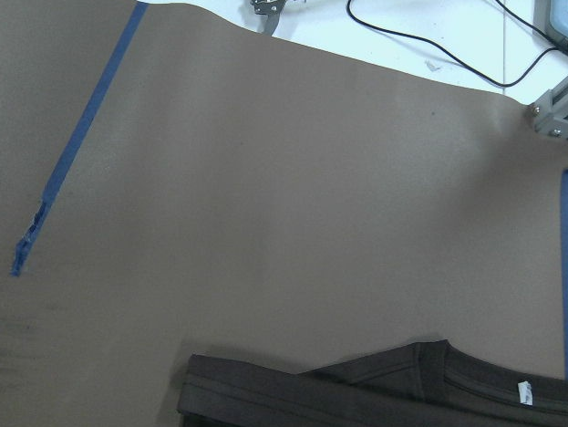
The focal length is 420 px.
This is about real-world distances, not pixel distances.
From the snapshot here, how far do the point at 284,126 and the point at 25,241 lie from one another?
20.9 centimetres

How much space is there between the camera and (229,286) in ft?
0.98

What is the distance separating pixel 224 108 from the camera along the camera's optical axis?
0.35 m

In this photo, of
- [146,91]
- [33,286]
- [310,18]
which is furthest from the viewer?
[310,18]

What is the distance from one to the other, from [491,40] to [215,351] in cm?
53.6

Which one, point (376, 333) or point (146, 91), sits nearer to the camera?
point (376, 333)

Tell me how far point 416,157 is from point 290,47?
150 mm

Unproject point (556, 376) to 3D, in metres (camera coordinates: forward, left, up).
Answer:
(0.304, -0.197, -0.118)

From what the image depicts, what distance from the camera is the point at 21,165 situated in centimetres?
31.1

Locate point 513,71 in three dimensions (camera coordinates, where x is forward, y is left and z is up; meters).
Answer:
(0.547, -0.297, 0.184)

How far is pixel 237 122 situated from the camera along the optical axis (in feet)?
1.14

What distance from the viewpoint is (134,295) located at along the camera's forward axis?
11.32 inches

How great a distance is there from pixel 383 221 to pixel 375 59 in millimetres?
279

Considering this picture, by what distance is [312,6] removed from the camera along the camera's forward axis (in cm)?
54.3

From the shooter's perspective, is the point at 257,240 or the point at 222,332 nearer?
the point at 222,332

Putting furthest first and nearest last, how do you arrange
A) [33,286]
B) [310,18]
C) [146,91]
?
[310,18], [146,91], [33,286]

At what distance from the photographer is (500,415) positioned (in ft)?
0.94

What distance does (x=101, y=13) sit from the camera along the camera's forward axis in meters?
0.37

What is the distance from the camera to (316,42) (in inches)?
20.62

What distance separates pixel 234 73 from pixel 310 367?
24.6cm

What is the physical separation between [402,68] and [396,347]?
1.192ft

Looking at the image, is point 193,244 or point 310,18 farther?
point 310,18

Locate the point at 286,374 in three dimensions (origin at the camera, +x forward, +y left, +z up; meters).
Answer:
(0.279, -0.002, -0.106)
